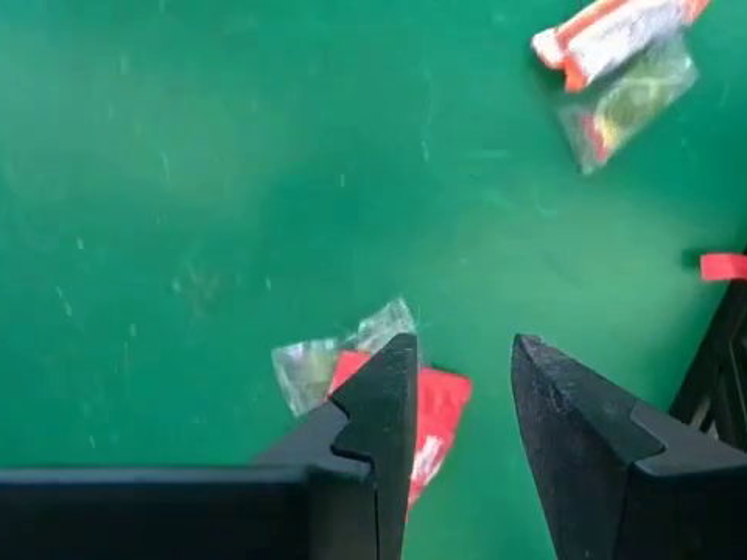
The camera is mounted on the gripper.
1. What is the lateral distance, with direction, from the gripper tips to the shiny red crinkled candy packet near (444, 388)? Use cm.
0.3 cm to the left
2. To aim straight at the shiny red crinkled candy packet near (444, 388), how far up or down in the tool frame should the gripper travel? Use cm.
9.4 cm down
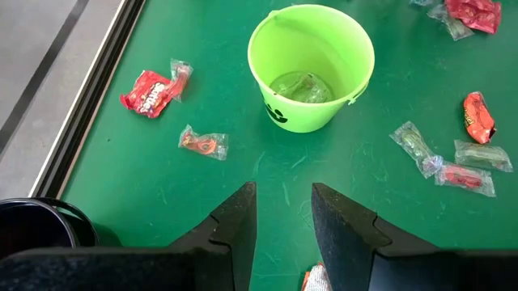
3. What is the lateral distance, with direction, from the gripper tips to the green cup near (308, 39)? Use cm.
5.6 cm to the right
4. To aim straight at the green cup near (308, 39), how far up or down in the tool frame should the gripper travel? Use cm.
7.4 cm up
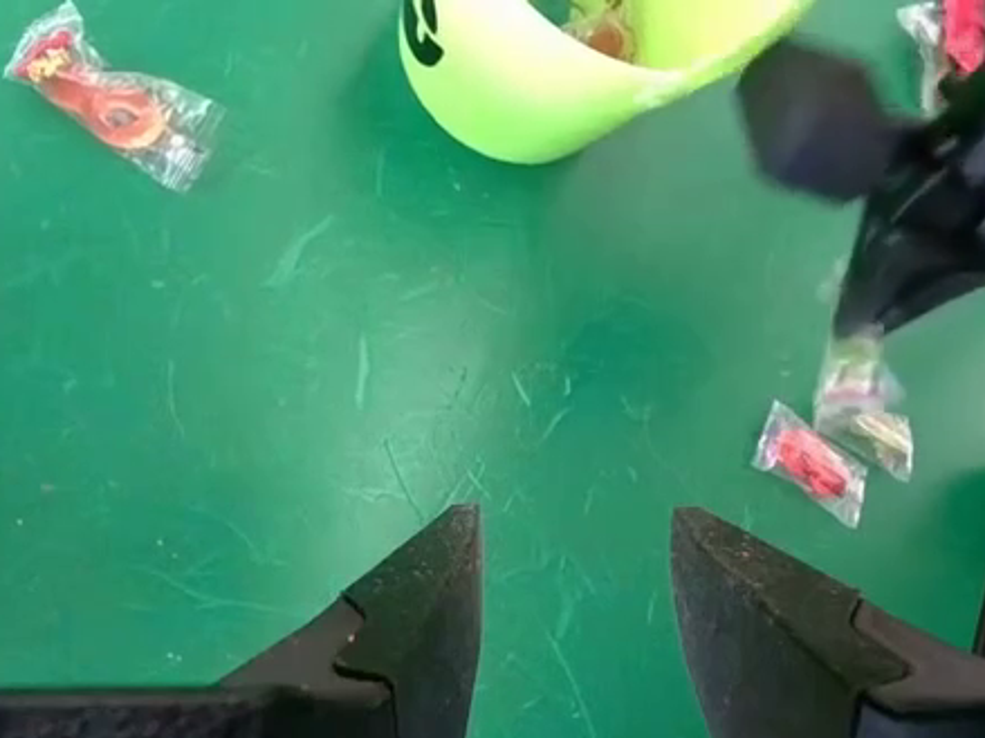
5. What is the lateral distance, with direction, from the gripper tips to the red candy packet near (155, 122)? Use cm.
15.2 cm to the left
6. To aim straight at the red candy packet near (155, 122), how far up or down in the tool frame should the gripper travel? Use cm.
6.5 cm up
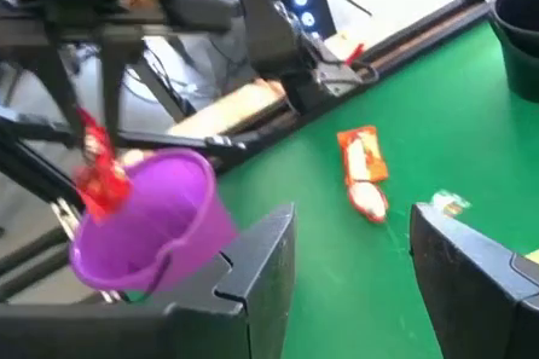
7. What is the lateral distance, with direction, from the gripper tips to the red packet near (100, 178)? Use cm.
15.1 cm to the left
